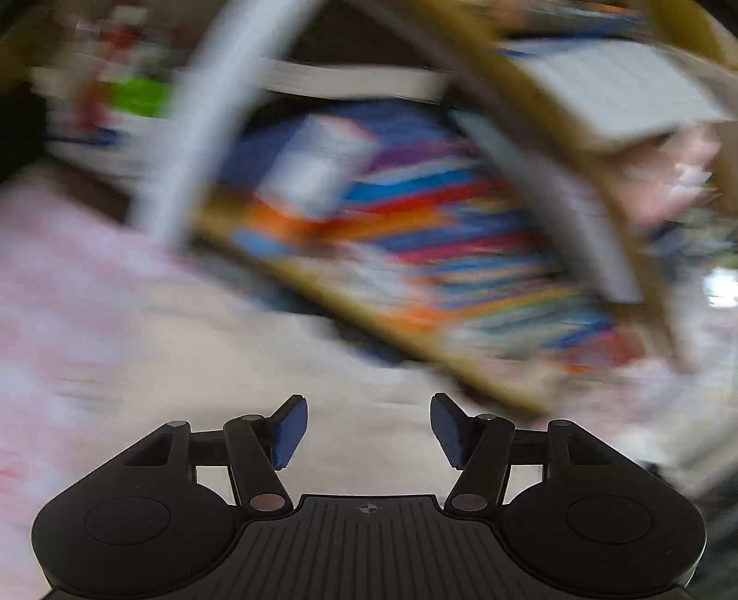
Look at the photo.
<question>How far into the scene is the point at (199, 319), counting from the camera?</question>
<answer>29.3 cm.</answer>
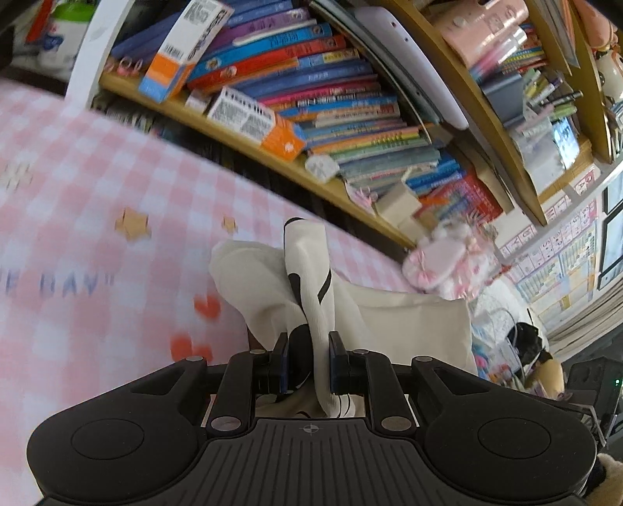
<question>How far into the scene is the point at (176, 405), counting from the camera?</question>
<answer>6.4 cm.</answer>
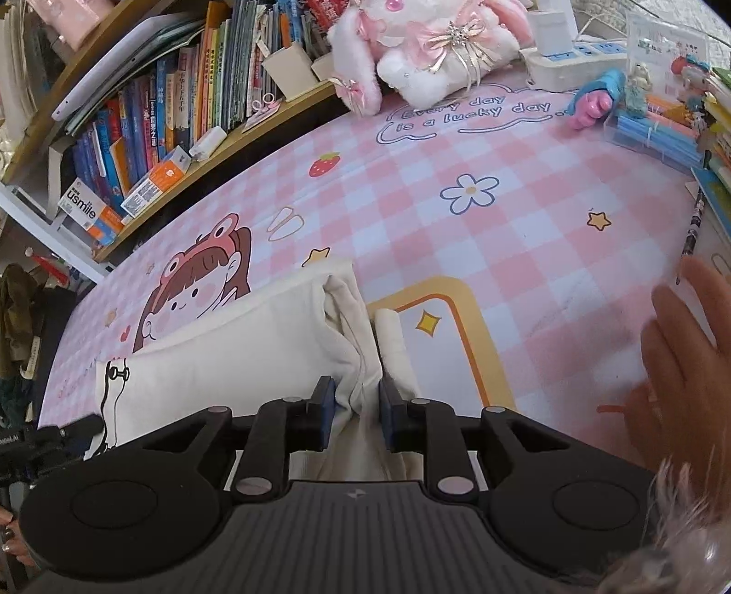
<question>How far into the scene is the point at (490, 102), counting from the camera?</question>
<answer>28.1 cm.</answer>
